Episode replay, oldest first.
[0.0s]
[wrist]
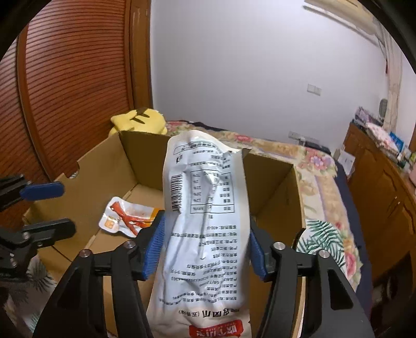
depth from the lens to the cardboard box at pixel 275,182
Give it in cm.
22.0

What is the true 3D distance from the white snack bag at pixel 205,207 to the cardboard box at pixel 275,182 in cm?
16.5

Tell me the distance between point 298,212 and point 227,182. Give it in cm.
9.7

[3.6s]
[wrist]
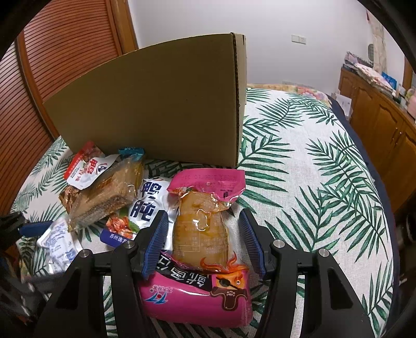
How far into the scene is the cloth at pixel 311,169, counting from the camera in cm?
14.6

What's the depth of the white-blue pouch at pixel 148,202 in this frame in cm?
12.4

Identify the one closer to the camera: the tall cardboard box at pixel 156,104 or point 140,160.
tall cardboard box at pixel 156,104

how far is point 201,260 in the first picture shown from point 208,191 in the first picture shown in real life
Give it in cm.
4.1

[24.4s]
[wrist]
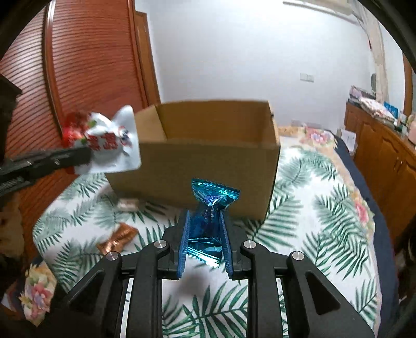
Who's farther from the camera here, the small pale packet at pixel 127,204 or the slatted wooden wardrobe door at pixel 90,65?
slatted wooden wardrobe door

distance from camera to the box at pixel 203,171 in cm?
18.9

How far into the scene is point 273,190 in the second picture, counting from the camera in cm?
13.7

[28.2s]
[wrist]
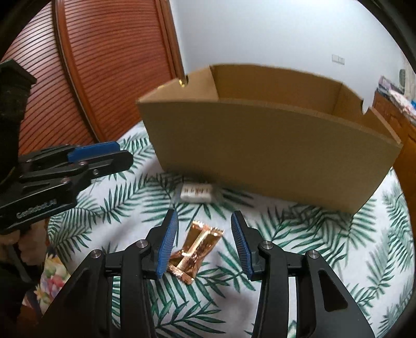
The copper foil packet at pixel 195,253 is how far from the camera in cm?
14.7

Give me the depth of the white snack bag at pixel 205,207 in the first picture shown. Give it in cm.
9.3

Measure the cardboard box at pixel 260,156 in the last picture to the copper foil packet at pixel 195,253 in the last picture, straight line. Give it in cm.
11.8

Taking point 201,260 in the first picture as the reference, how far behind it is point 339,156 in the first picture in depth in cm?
120.5

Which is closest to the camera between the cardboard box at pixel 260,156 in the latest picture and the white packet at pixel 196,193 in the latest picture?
cardboard box

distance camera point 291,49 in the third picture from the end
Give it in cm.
117.6

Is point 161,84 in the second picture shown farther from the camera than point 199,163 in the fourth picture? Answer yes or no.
No.

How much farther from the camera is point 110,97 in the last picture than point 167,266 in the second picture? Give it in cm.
54.9

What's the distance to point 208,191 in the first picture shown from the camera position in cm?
9.5

